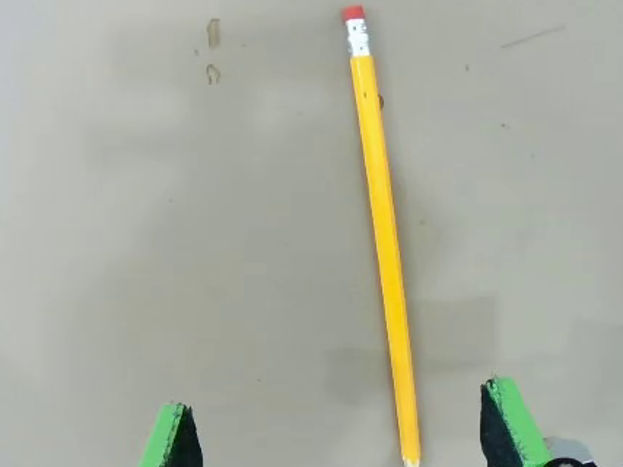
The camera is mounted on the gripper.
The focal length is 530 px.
Q: If you measured from the camera, would pixel [334, 0] or pixel [310, 387] be closer?
A: Pixel [334, 0], by the look of it.
Q: Distance between pixel [178, 259] and pixel [366, 145] please
A: Looks like 7.5 cm.
Q: Estimate the real-world distance between pixel [310, 387] and pixel [612, 28].
A: My estimate is 17.8 cm.
Q: What depth does the camera see pixel [178, 259] at?
A: I'd say 18.1 cm.
